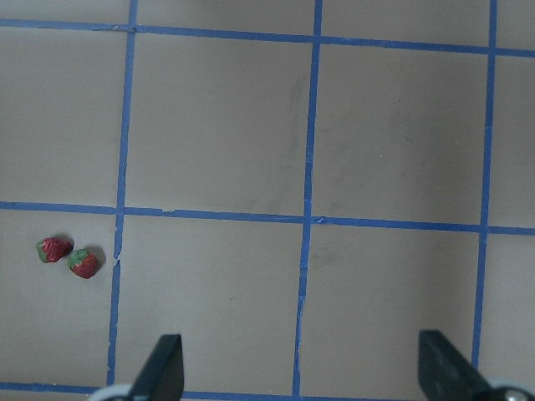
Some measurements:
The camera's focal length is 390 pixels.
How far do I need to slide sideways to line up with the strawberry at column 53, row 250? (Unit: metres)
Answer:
left by 0.284
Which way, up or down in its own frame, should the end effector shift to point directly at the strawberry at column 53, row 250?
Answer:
down
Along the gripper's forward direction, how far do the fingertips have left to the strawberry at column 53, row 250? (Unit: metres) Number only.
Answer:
0.316
